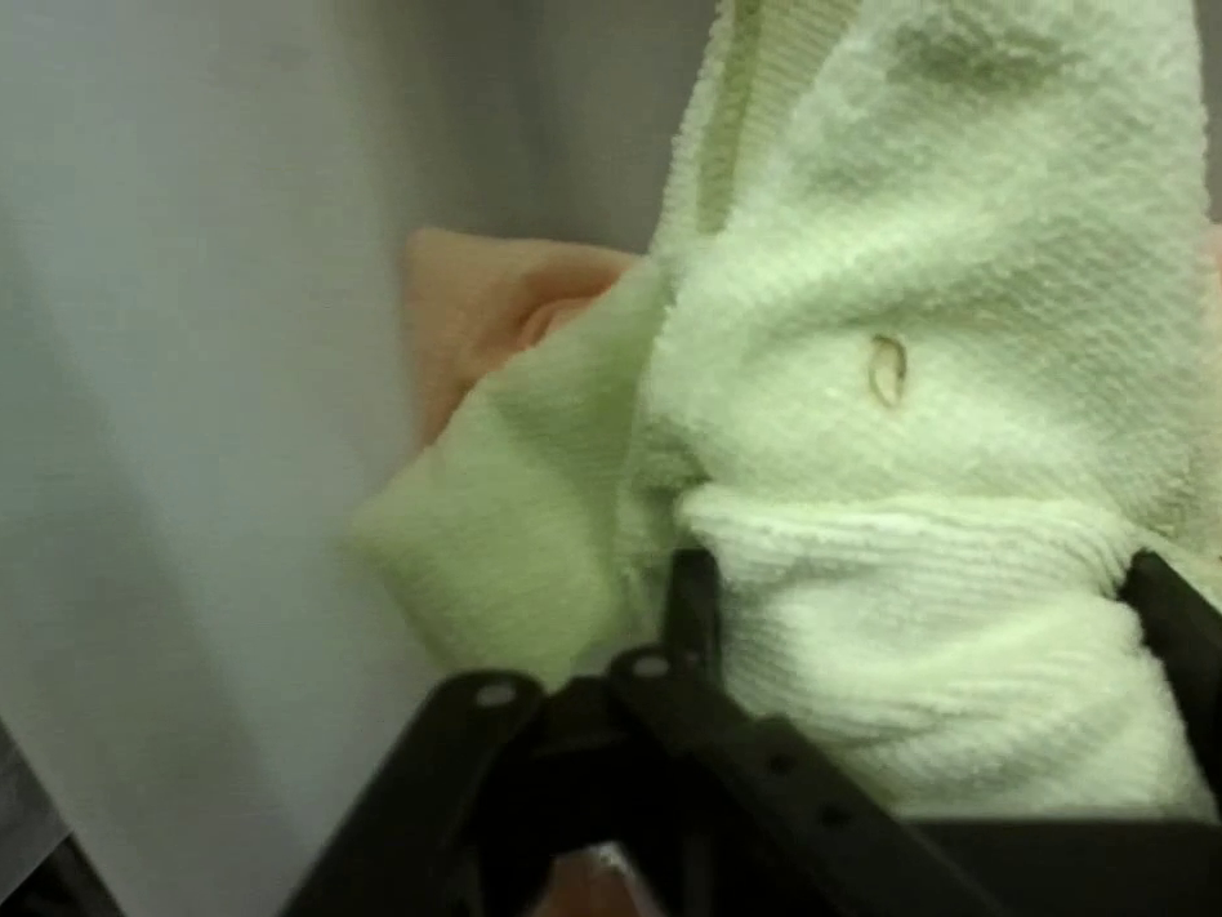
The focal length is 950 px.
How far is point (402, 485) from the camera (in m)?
0.175
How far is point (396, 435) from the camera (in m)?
0.181
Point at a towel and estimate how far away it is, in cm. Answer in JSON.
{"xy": [941, 668], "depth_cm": 13.4}
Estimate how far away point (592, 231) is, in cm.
17.8
